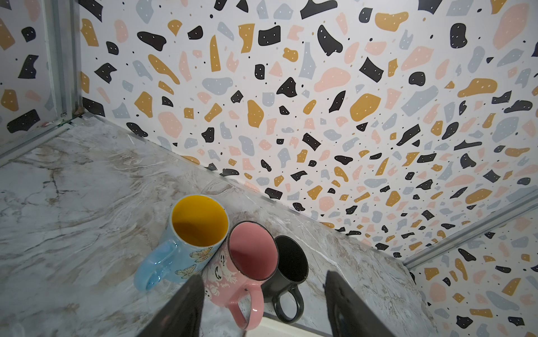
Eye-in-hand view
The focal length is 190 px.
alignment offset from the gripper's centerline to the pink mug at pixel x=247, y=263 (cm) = left: 3.0; down: 19.5
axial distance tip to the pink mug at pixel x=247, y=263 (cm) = 18.1
